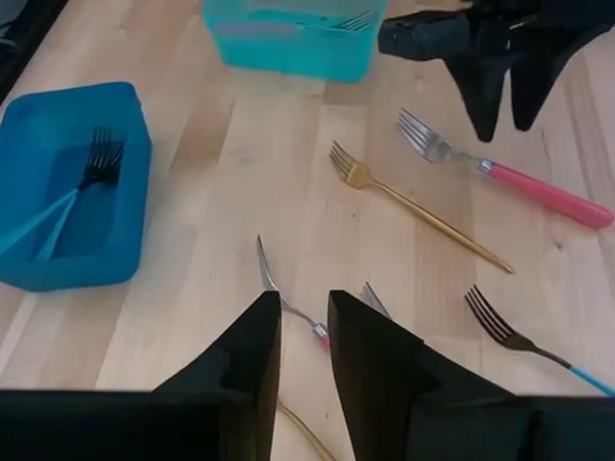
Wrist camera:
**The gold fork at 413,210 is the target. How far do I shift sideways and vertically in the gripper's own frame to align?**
right 11.8 centimetres, down 4.8 centimetres

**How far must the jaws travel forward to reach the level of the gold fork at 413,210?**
24.9 centimetres

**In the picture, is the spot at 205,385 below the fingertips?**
yes

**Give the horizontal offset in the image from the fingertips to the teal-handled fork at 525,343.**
right 17.4 centimetres

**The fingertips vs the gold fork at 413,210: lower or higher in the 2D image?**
lower

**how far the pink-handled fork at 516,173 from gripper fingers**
32.5 centimetres

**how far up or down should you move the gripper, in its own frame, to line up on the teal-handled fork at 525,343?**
down 11.6 centimetres

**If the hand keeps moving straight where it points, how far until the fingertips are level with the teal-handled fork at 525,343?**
15.0 centimetres

